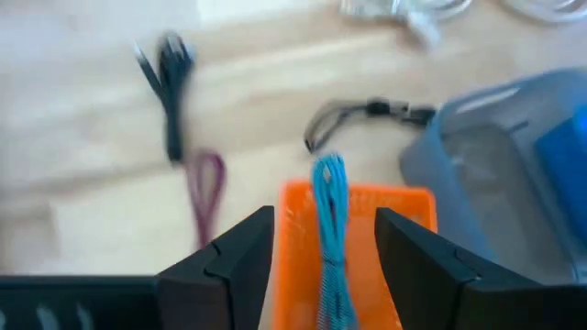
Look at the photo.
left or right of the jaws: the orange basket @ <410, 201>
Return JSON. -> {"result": "right"}
